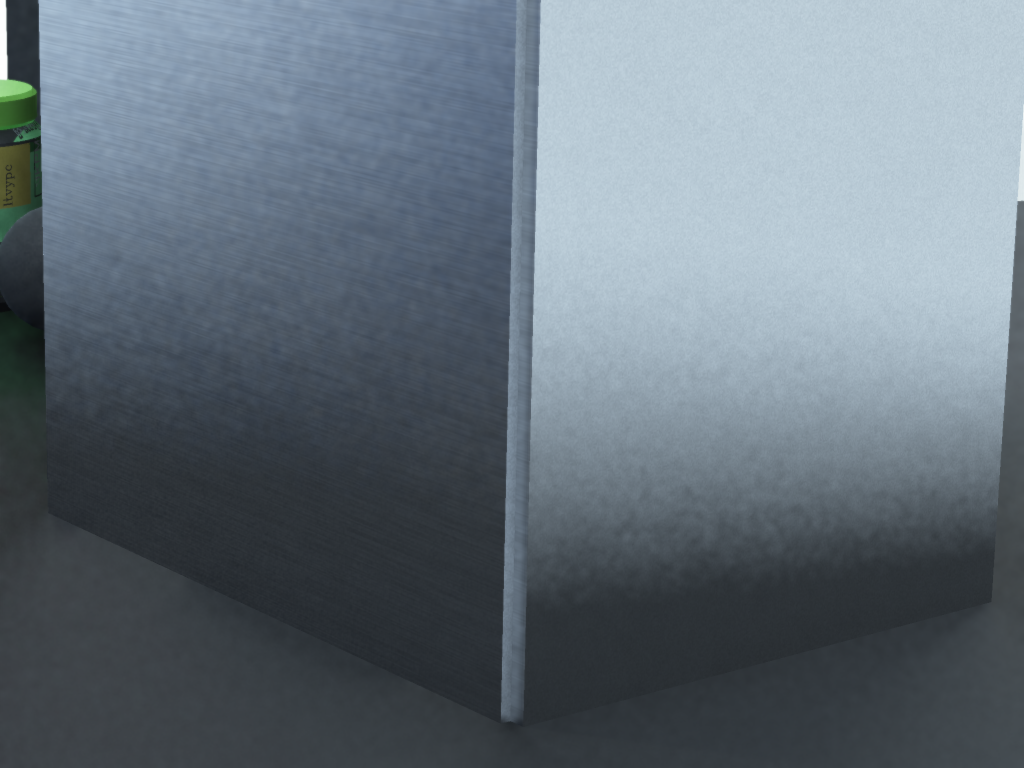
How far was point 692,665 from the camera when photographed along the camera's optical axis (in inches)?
33.56

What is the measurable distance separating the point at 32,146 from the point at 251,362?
44.5 centimetres

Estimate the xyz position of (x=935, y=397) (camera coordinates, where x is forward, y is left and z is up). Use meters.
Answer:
(0.896, -0.131, -0.004)

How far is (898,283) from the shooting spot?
2.871ft

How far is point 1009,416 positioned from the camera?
3.830 feet

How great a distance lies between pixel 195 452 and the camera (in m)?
0.925

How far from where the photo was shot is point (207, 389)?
0.915 metres

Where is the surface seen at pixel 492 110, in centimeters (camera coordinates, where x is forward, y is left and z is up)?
(78.2, 0.5, 7.4)

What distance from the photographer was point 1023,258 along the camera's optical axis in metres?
1.484

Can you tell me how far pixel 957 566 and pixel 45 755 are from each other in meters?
0.303

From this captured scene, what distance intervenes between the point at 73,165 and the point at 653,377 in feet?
0.802

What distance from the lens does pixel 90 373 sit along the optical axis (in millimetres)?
971

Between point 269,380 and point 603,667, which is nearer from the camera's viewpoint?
point 603,667

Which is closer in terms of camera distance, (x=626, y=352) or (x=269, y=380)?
(x=626, y=352)

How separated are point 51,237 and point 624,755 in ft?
0.995

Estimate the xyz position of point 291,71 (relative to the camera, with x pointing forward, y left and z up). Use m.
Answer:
(0.854, 0.065, 0.092)

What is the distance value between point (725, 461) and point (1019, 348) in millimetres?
473

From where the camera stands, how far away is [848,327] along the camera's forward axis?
2.838 feet

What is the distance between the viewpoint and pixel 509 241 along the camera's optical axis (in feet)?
2.572

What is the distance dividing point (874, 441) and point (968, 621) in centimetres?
7.4
